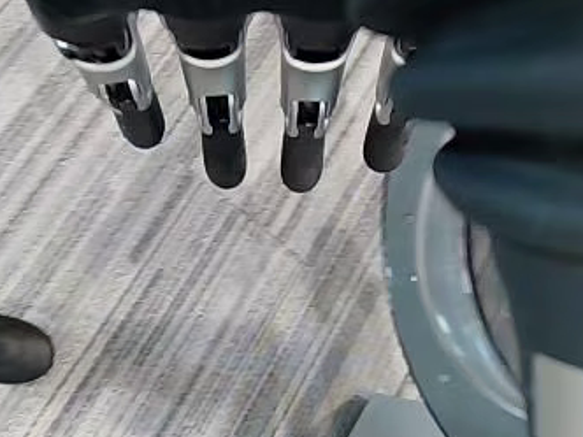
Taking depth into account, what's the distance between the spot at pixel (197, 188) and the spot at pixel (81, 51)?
approx 0.484 m

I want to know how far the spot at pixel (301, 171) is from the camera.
Roughly 0.193 m.

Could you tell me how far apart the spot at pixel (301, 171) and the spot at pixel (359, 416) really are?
Somewhere around 0.534 m.

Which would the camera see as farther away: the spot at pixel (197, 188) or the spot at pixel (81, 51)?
That would be the spot at pixel (197, 188).

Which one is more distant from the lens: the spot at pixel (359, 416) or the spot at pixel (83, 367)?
That would be the spot at pixel (359, 416).

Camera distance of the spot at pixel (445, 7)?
I'd say 0.059 m.

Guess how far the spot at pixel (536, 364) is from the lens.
It's roughly 0.072 m from the lens.

